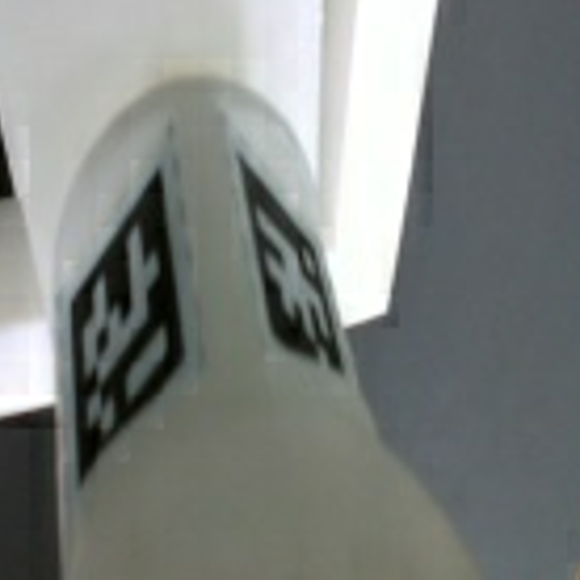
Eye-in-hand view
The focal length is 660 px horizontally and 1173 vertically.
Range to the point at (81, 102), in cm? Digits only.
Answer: 11.1
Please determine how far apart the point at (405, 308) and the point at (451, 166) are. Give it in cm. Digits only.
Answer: 3.9
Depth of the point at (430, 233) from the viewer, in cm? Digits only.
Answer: 24.4
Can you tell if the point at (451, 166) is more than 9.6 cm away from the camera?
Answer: yes
